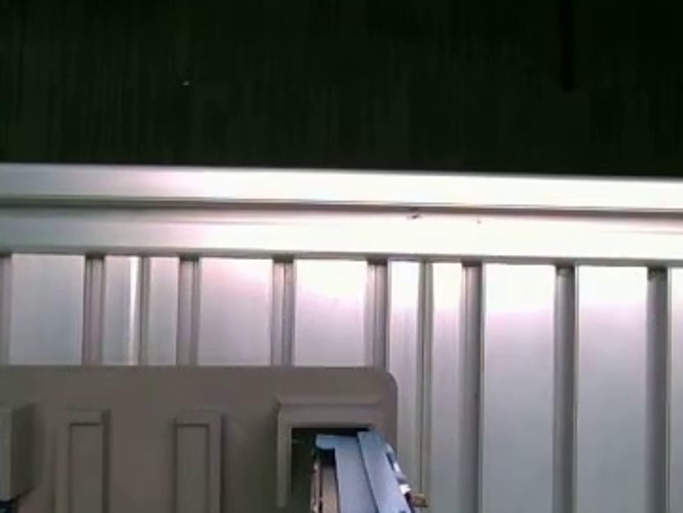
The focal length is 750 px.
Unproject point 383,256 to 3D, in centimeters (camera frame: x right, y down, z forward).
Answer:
(1.7, 0.0, 31.8)

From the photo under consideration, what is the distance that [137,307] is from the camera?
0.311 meters

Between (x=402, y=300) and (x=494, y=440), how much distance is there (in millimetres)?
71

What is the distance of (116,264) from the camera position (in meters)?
0.312

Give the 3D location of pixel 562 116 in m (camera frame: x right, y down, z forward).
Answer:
(0.344, -0.217, 1.181)

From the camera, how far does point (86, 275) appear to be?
0.312 m

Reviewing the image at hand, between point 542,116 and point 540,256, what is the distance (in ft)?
3.002

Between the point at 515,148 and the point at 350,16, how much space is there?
32.8cm

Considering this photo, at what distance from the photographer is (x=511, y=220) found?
0.321 m

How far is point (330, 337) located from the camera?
31.4cm

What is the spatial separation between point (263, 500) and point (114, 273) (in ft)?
0.369

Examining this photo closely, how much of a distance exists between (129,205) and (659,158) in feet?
3.467

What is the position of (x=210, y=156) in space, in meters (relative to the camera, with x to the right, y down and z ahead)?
(-0.202, -0.154, 1.161)

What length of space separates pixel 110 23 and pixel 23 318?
969mm

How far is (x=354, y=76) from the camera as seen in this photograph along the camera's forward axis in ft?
3.851

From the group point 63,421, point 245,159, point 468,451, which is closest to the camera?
point 63,421

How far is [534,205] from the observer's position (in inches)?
12.63

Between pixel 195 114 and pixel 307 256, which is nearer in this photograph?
pixel 307 256

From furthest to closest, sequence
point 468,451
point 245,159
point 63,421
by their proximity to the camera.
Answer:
1. point 245,159
2. point 468,451
3. point 63,421

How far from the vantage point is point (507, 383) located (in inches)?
12.42

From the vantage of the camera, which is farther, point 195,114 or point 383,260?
point 195,114

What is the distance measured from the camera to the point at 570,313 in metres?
0.321
